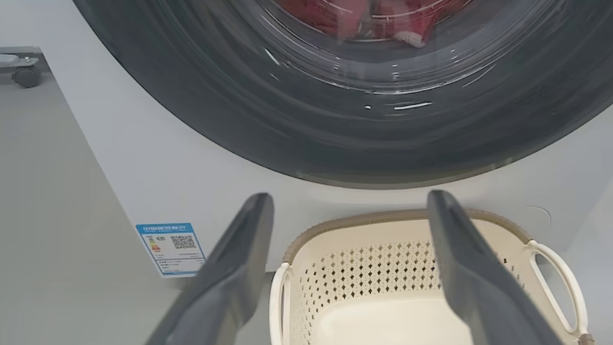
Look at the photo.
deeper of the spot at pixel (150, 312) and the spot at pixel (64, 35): the spot at pixel (150, 312)
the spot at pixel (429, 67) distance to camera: 0.342 m
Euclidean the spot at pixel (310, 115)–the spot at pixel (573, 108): 0.212 m
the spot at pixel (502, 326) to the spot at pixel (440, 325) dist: 0.458 m
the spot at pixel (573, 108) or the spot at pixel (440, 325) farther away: the spot at pixel (440, 325)
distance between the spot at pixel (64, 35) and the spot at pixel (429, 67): 0.295 m
